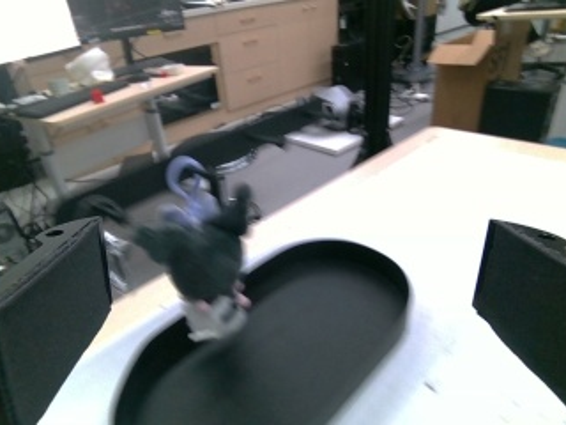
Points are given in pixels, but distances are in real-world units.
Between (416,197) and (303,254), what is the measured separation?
0.219 m

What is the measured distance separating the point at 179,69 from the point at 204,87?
51.18 inches

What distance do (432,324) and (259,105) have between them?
2.956 metres

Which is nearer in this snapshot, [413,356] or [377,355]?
[377,355]

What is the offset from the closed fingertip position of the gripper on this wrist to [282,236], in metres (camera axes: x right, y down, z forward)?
(-0.004, 0.025, 0.393)

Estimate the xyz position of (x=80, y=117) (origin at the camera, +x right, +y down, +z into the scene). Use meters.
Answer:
(-0.653, -0.306, 1.179)

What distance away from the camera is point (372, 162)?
731mm

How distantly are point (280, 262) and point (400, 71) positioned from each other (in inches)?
140.56

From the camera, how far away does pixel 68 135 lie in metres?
1.641

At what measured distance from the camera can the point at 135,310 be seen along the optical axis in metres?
0.416

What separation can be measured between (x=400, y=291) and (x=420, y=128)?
2.398m

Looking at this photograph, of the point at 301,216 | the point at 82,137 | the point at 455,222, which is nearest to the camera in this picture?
the point at 455,222

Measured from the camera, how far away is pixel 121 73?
1.630m

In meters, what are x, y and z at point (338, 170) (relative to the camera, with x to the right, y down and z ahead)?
(0.296, -0.226, 2.107)

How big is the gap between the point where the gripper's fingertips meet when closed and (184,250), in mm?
181

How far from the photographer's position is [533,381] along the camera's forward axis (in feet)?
1.027

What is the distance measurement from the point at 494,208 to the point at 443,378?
29.3cm

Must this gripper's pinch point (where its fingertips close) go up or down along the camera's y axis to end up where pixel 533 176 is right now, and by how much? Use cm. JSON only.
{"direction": "up", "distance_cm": 6.0}

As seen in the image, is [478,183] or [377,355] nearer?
[377,355]

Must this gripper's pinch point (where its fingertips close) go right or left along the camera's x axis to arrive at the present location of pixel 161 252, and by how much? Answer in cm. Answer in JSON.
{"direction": "left", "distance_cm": 8.9}

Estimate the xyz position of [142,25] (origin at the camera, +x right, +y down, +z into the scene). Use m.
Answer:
(-0.637, -0.846, 1.674)

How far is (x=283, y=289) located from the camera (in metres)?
0.417

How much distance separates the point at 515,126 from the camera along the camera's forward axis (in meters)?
2.131

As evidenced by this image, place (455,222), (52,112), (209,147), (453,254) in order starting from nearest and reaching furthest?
1. (209,147)
2. (453,254)
3. (455,222)
4. (52,112)

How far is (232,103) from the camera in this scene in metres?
2.947

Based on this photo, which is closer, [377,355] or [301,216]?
[377,355]

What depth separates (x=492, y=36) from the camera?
221.1 centimetres
